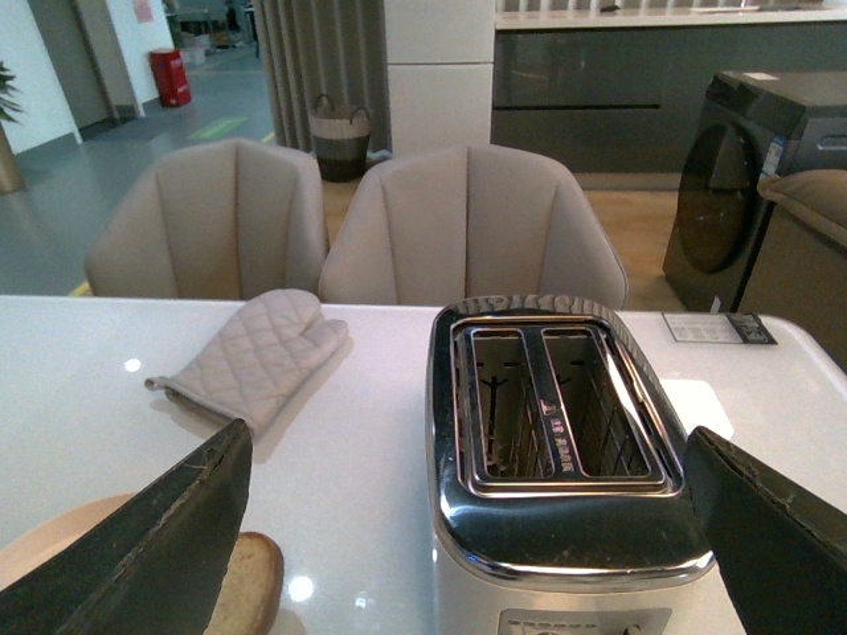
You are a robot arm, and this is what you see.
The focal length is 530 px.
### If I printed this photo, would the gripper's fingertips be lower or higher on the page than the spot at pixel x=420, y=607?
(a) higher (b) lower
a

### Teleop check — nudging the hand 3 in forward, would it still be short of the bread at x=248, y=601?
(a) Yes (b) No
a

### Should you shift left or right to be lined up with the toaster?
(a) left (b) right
b

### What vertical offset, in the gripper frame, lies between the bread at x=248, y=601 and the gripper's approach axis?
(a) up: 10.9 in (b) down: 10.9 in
b

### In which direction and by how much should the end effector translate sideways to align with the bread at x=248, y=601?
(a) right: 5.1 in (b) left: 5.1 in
b

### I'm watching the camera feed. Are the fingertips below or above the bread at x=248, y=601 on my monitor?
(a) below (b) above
b

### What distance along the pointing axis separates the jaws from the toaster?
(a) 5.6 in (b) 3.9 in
b

